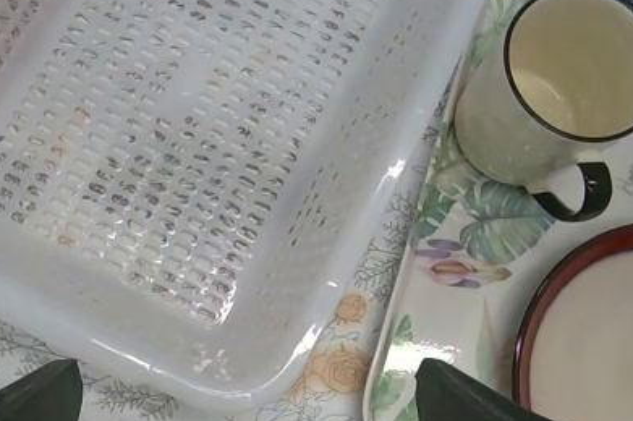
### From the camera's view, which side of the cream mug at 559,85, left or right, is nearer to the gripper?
left

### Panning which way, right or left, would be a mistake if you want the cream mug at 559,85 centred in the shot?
left

